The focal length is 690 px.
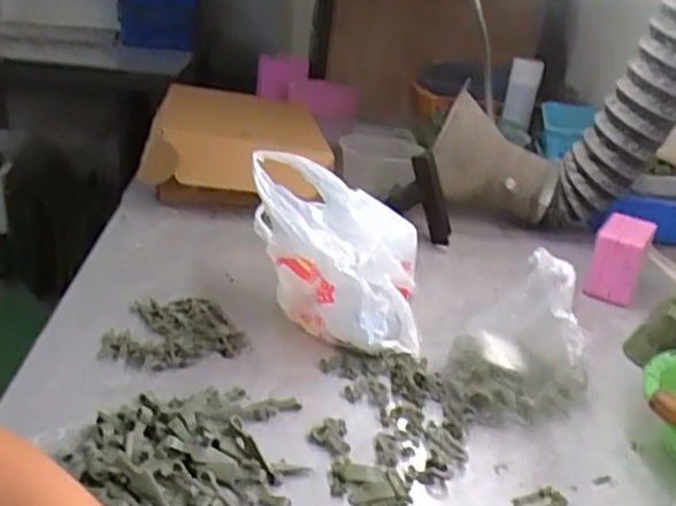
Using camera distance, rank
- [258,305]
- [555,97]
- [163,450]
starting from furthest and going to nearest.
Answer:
[555,97], [258,305], [163,450]

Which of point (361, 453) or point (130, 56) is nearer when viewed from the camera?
point (361, 453)

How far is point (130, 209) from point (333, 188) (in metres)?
0.44

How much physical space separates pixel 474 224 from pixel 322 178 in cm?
44.3

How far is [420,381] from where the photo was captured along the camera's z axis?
2.142ft

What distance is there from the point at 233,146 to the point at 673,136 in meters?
0.62

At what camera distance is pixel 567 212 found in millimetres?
1048

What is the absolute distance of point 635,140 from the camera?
3.094ft

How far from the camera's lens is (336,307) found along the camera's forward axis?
67.0 centimetres

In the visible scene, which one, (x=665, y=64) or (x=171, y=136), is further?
(x=171, y=136)

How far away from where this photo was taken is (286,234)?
2.199 feet

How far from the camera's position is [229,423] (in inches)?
21.88

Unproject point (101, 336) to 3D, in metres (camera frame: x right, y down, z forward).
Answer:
(-0.240, 0.085, 0.698)

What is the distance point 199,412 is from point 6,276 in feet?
6.55

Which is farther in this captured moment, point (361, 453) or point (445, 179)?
point (445, 179)

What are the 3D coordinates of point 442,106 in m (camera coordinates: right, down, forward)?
(0.220, -0.310, 1.453)

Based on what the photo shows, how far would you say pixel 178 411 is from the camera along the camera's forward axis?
22.20 inches

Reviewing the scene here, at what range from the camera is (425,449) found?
575 mm

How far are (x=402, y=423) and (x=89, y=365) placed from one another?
0.29 m

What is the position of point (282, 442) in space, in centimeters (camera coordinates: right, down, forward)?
(-4.7, 15.9, 57.9)

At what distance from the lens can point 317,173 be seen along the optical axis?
0.72 metres

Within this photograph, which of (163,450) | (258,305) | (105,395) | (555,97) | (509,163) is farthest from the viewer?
(555,97)

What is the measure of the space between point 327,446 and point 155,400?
15.1cm
